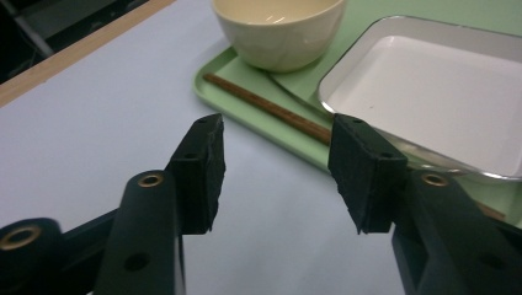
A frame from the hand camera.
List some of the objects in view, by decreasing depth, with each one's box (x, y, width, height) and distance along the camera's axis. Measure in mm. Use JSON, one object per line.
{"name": "green tray", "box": [193, 0, 329, 227], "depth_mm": 248}
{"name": "white rectangular tray", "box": [319, 17, 203, 164], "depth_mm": 221}
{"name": "brown wooden chopstick", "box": [203, 74, 128, 71], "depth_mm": 205}
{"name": "cream bowl", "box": [212, 0, 134, 73], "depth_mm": 205}

